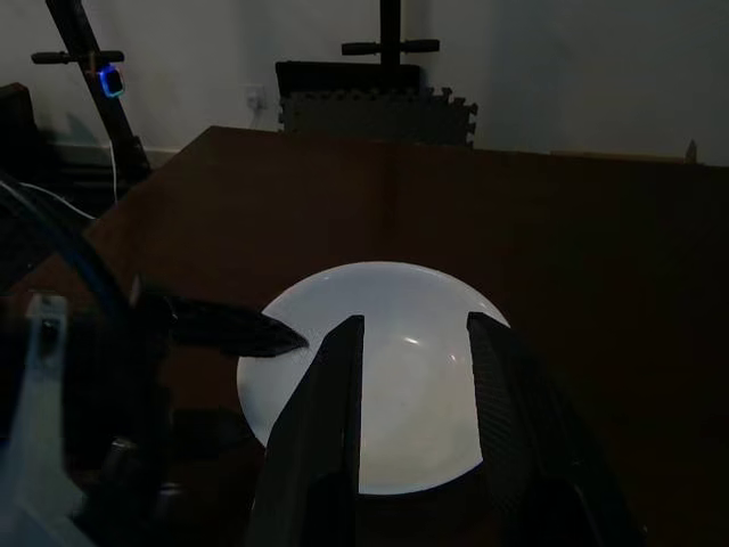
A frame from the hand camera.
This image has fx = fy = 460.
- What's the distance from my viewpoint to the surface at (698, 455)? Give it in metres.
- About 0.236 m from the camera.
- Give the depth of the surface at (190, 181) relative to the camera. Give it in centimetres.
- Roughly 46.2 cm.
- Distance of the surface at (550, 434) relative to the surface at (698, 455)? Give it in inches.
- Just about 9.0 in.
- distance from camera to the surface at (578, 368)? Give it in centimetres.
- Its depth is about 27.8 cm.
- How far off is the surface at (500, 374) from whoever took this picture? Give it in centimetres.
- Approximately 8.4 cm.
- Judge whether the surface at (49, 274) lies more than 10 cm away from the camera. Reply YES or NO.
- YES
